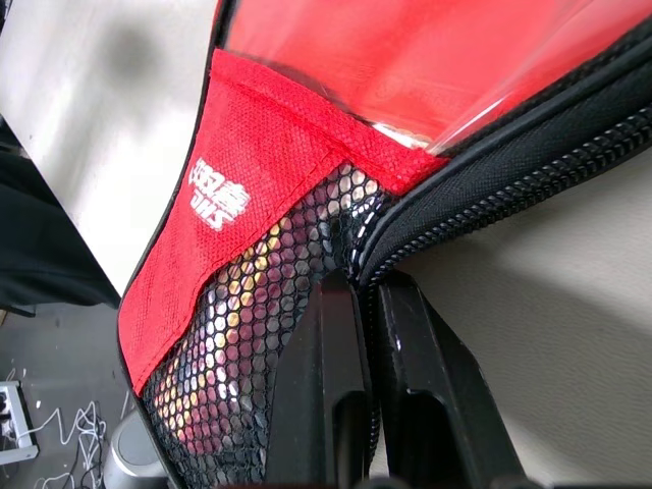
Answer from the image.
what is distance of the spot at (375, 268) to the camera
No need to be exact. 8 cm.
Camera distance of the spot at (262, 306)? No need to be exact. 10 cm.
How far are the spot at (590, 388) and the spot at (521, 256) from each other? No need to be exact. 3 cm.
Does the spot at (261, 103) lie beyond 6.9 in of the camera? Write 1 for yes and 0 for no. 0
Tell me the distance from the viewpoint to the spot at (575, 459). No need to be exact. 8 cm.
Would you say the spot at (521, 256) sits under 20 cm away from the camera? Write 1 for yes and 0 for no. 1
